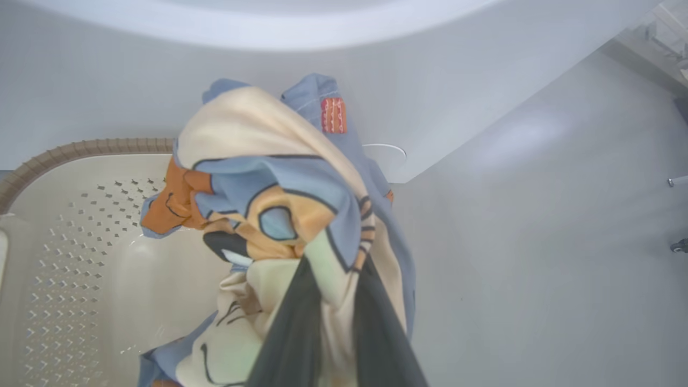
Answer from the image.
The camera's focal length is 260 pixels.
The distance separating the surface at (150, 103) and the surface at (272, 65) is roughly 0.090 meters.
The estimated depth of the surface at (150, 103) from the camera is 0.178 meters.
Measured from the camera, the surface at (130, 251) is 0.283 meters away.
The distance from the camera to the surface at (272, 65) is 0.174 meters.
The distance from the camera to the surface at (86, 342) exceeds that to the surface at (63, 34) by 0.102 meters.
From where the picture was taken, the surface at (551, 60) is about 0.198 meters away.
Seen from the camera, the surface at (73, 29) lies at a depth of 0.128 meters.
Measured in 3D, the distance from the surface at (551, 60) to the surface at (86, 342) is 0.474 meters.
